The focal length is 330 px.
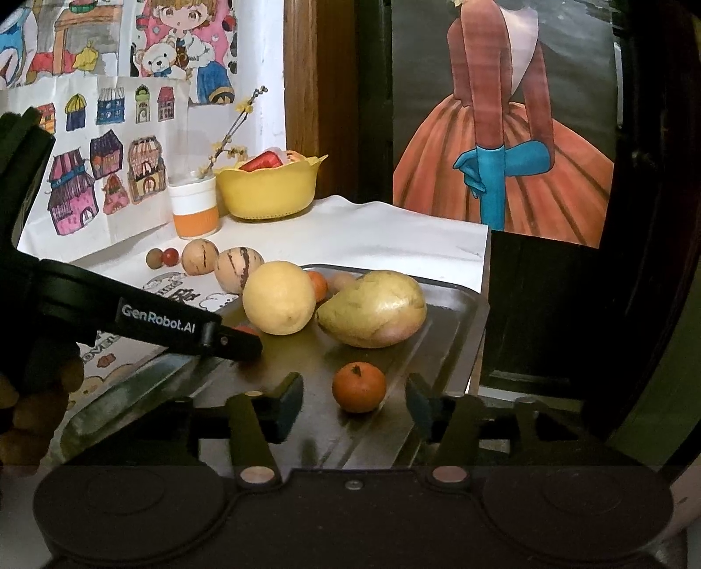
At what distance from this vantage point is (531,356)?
0.931 m

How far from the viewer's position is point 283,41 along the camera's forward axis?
0.531 metres

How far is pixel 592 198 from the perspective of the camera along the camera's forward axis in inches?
25.62

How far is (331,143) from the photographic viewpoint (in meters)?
0.677

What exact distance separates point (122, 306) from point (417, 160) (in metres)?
0.810

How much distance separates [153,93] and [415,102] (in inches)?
23.73

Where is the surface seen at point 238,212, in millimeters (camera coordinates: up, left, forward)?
(156, 199, 531)

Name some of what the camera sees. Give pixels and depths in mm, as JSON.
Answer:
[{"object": "free tangerine", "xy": [358, 387], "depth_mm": 166}]

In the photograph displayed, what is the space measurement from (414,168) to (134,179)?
0.652 m

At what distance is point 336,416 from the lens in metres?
0.177

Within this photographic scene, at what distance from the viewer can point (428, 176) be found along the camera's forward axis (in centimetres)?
78.9

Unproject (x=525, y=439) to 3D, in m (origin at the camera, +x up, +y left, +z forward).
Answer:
(-0.033, -0.041, 0.065)

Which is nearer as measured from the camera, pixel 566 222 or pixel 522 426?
pixel 522 426

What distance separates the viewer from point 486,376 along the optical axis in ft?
3.357

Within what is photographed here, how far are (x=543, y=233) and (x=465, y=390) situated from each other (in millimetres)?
763

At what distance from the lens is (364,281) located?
0.213 m

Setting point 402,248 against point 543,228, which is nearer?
point 402,248

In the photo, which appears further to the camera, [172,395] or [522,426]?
[172,395]
